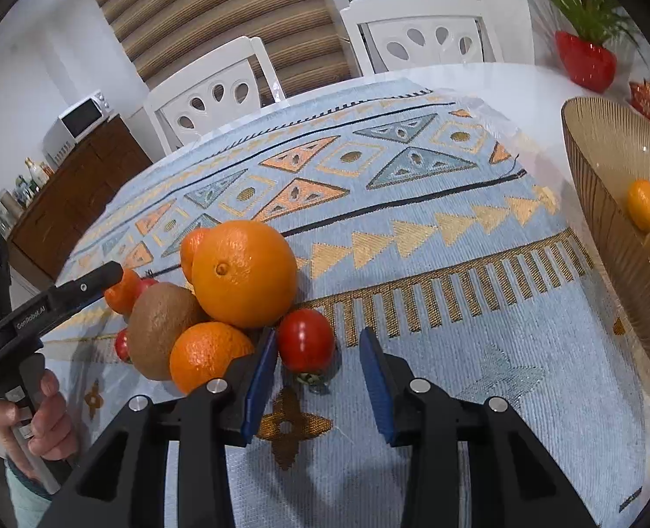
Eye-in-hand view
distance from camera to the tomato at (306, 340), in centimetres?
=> Maybe 11.1 centimetres.
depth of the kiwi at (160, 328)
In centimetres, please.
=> It's 11.8 centimetres away.
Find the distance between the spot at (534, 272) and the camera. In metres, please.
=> It's 0.111 metres away.
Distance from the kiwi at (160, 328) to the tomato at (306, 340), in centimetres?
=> ~7.8 centimetres
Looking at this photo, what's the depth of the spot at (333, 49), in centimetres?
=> Somewhere near 121.7 centimetres.
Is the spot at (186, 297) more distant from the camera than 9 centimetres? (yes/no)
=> yes
